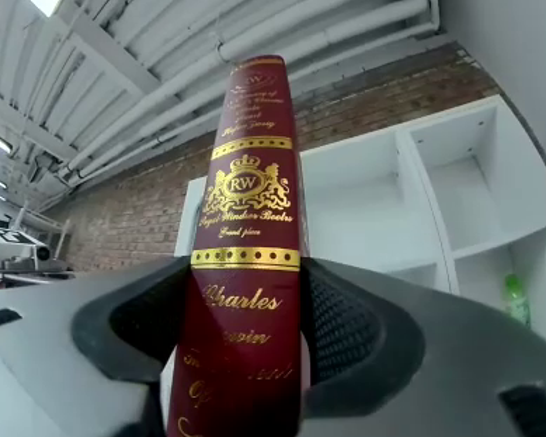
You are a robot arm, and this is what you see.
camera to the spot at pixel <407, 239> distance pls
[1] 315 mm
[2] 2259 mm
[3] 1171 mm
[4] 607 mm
[4]
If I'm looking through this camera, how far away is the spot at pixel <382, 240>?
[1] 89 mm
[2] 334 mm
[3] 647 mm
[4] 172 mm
[3]
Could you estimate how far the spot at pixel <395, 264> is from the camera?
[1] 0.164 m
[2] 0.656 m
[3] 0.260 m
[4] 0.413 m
[4]
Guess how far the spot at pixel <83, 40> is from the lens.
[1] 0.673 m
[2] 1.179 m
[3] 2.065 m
[1]
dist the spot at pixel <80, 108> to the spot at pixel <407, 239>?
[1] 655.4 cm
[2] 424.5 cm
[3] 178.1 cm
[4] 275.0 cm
[4]
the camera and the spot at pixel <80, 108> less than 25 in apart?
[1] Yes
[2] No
[2]
